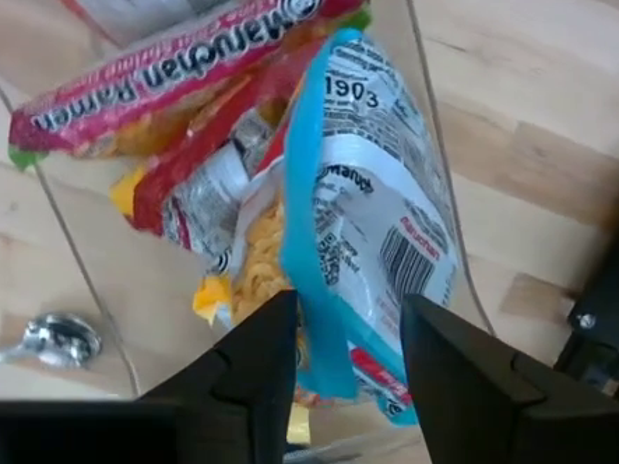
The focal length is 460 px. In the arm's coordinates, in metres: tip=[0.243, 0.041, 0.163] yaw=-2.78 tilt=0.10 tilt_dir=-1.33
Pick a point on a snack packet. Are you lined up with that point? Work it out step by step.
Snack packet: at (344, 234)
Going straight down, the gripper lands at: (321, 189)
Offset right in the image ≈ -0.001 m
Offset up in the image ≈ 0.015 m (measured parallel to the ground, though from here the point appears below the landing spot)
Image right, in the arm's axes = (cos(yaw), sin(yaw)) = (cos(-2.78), sin(-2.78)) = (-0.935, -0.354)
Image up, in the arm's axes = (-sin(yaw), cos(yaw)) = (0.354, -0.935)
Move = offset right × image right + offset up × image up = -0.001 × (-0.935, -0.354) + 0.015 × (0.354, -0.935) = (0.006, -0.014) m
Target = tip + move = (0.243, 0.041) + (0.006, -0.014) = (0.249, 0.027) m
Distance to move = √(0.006² + (-0.014)²) = 0.015 m
Lined up (within 0.02 m)? 0.015 < 0.02, so yes
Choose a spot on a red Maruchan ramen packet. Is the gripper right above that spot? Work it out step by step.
Red Maruchan ramen packet: at (123, 108)
Going straight down, the gripper lands at: (321, 189)
Offset right in the image ≈ -0.075 m
Offset up in the image ≈ 0.048 m
Image right, in the arm's axes = (cos(yaw), sin(yaw)) = (cos(-2.78), sin(-2.78)) = (-0.935, -0.354)
Image up, in the arm's axes = (-sin(yaw), cos(yaw)) = (0.354, -0.935)
Move = offset right × image right + offset up × image up = -0.075 × (-0.935, -0.354) + 0.048 × (0.354, -0.935) = (0.087, -0.018) m
Target = tip + move = (0.243, 0.041) + (0.087, -0.018) = (0.330, 0.023) m
Distance to move = √(0.087² + (-0.018)²) = 0.089 m
Lined up (within 0.02 m)? 0.089 ≥ 0.02, so no
